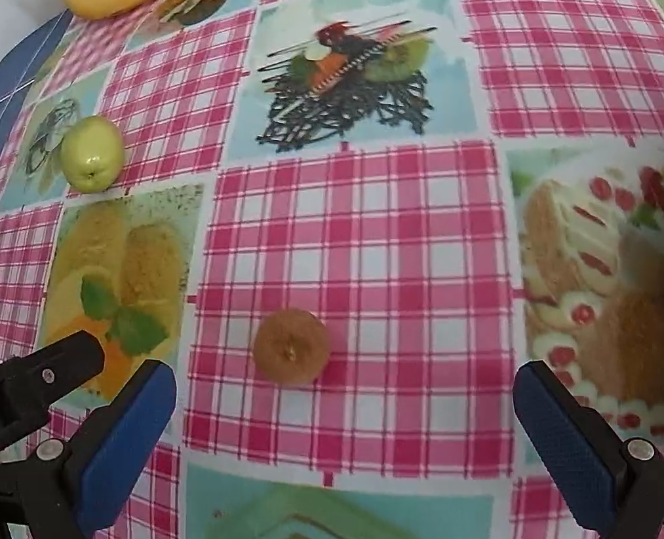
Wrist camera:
Prompt: please estimate depth for the spot at pixel (624, 356)
A rough figure will do. Don't use digits.
Response: four inches

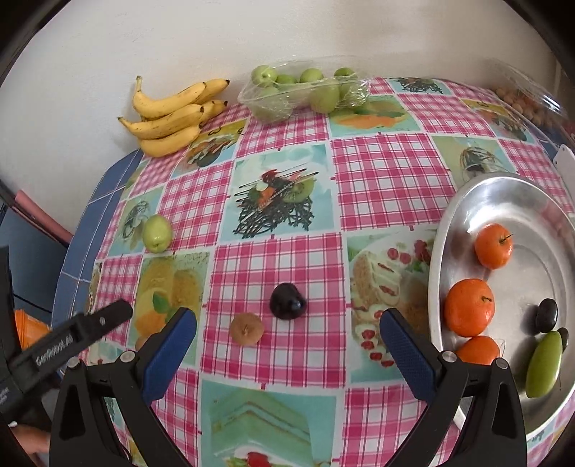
Prompt: please estimate depth for the spot at pixel (141, 207)
A rough figure will do. Don't use digits.
Response: twelve inches

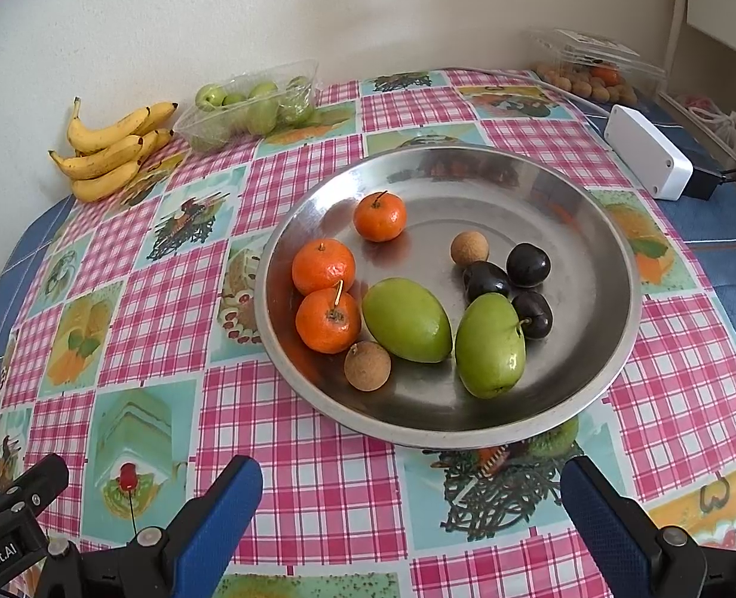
Prompt: please estimate depth for the spot at pixel (699, 215)
A rough figure will do. Don't use digits.
Response: nine inches

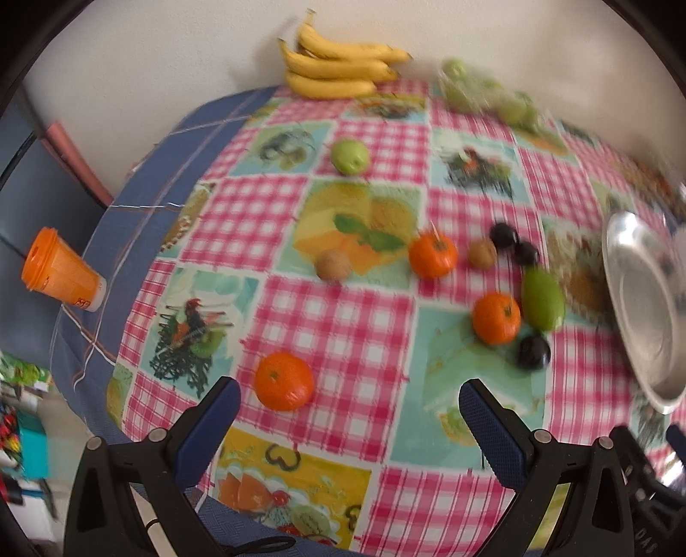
Prompt: please estimate depth for the spot at pixel (446, 447)
A rough figure will do. Don't use digits.
Response: six inches

